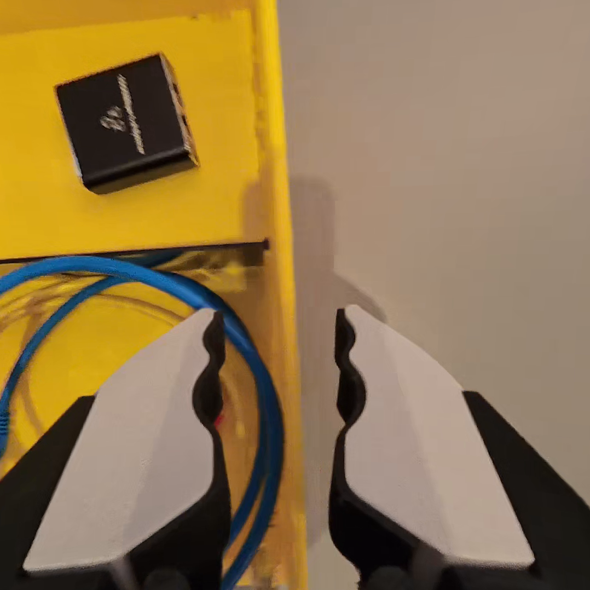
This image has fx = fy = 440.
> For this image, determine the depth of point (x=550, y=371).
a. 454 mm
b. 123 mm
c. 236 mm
c
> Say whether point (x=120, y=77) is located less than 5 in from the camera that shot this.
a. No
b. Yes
a
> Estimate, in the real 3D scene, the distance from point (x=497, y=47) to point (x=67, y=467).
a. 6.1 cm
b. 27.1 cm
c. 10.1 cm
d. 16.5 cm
b
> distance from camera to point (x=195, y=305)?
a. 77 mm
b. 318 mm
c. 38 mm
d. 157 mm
d
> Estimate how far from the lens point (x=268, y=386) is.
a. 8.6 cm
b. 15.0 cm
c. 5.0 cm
b
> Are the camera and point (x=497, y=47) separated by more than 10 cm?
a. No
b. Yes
b
